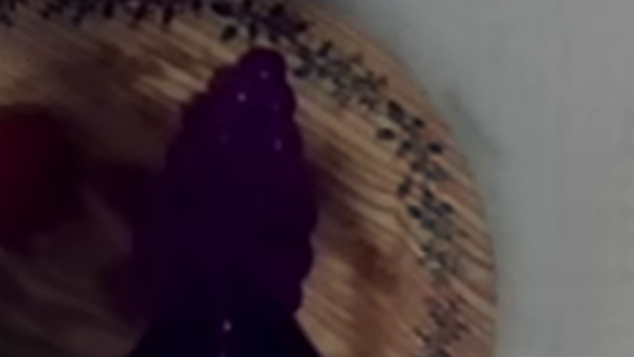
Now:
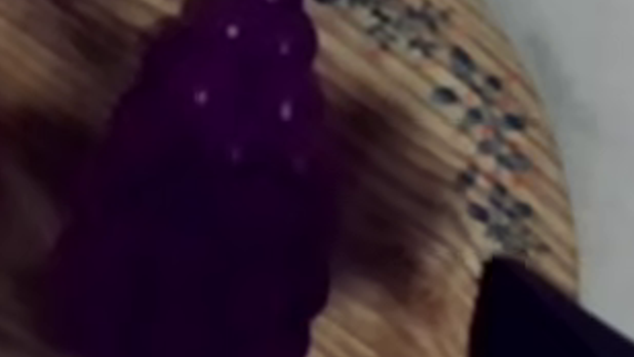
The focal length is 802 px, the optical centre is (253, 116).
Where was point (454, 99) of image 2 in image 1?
[392, 136]
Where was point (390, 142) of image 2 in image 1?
[350, 167]
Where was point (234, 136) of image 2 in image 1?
[246, 162]
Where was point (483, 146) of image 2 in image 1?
[414, 166]
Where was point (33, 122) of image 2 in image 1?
[110, 166]
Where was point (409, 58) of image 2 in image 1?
[359, 110]
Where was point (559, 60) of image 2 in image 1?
[467, 105]
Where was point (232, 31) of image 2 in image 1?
[242, 97]
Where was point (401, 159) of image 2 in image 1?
[358, 178]
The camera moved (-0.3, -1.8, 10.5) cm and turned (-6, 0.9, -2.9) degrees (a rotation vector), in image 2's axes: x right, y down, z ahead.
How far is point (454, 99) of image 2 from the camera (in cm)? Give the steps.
Same point in image 1: (392, 136)
Lens distortion: small
Without the rotation = (392, 136) rotated by (6, -0.9, 2.9) degrees = (380, 59)
Disparity in x = 380 - 454 = -74 px
Pixels from centre = 380 - 253 = 127 px
Depth = (focal length * move right - pixels from centre * move ahead) / disparity = (802 * (-0.3) - 127 * 10.5) / (-74) = (-240.6 - 1333.5) / (-74) = -1574.1 / (-74) = 21.3 cm
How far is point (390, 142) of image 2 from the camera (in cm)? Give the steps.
Same point in image 1: (350, 167)
Lens distortion: small
Without the rotation = (350, 167) rotated by (6, -0.9, 2.9) degrees = (337, 87)
Disparity in y = 87 - 142 = -55 px
Pixels from centre = 87 - 116 = -29 px
Depth = (focal length * move down - pixels from centre * move ahead) / disparity = (802 * (-1.8) - (-29) * 10.5) / (-55) = (-1443.6 - (-304.5)) / (-55) = -1139.1 / (-55) = 20.7 cm
